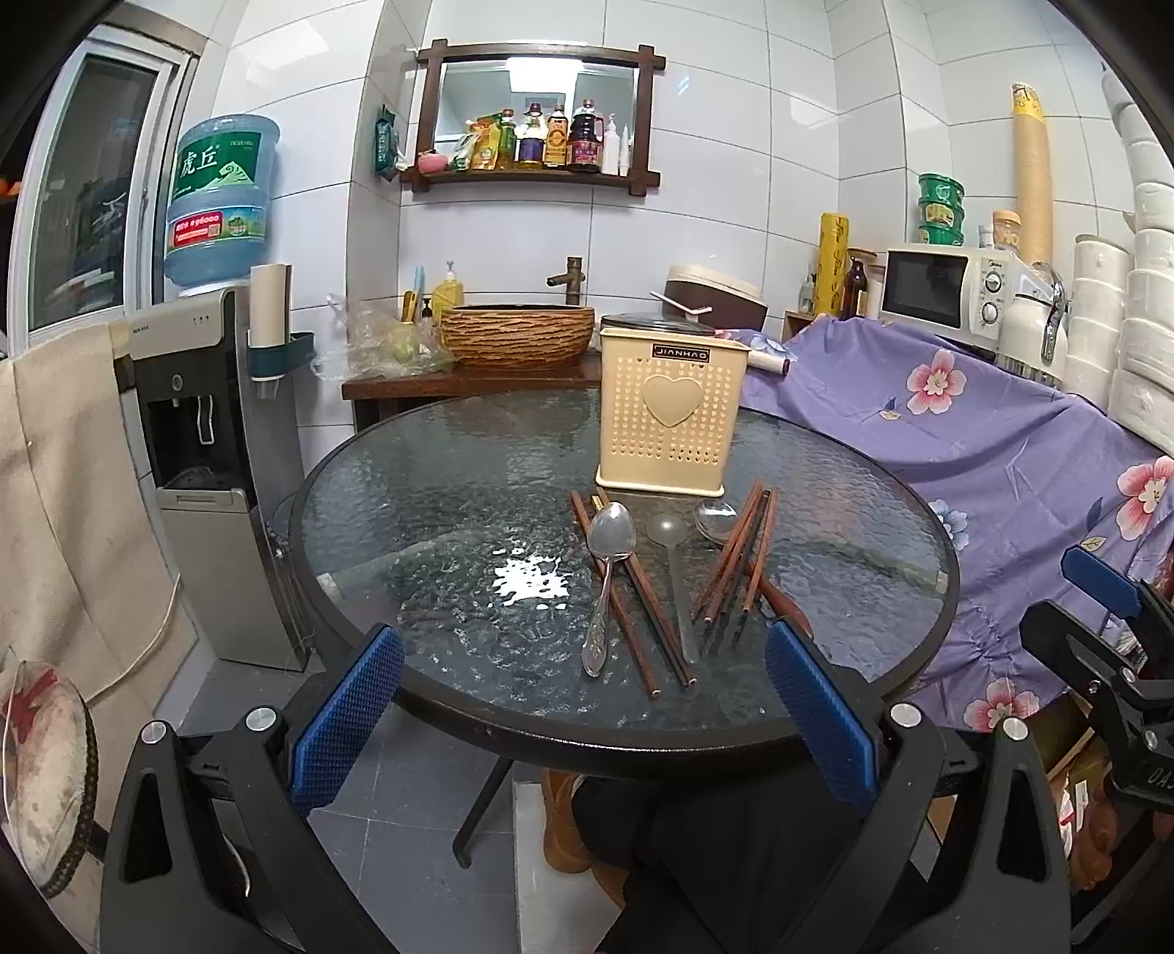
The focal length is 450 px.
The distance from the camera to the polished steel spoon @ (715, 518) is 373 millimetres.
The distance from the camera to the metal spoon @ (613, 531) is 340 millimetres.
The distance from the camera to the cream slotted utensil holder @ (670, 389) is 409 millimetres.
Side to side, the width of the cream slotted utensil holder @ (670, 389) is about 131 millimetres.
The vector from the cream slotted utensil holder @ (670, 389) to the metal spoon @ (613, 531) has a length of 156 millimetres.
